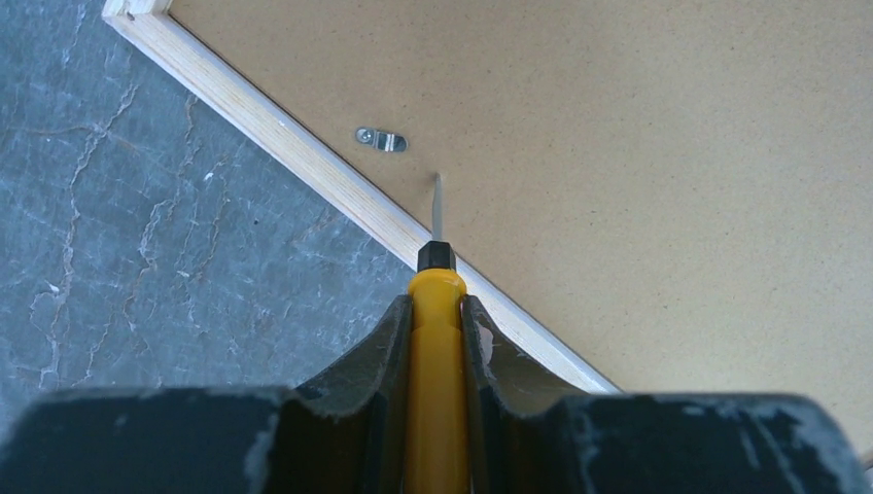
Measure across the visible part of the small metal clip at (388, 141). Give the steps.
True size ≈ 2.3 cm
Opposite edges: (355, 134), (407, 146)
Size in the image = √((407 - 355)² + (146 - 134)²) = 53 px
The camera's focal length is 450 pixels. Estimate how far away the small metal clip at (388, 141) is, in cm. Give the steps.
Distance from the camera = focal length × true size / size in the image = 450 × 2.3 / 53 = 19.5 cm
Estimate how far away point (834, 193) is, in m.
0.19
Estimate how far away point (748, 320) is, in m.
0.21
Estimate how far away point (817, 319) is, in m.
0.21
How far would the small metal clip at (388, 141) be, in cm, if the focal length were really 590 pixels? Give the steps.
Distance from the camera = focal length × true size / size in the image = 590 × 2.3 / 53 = 25.6 cm
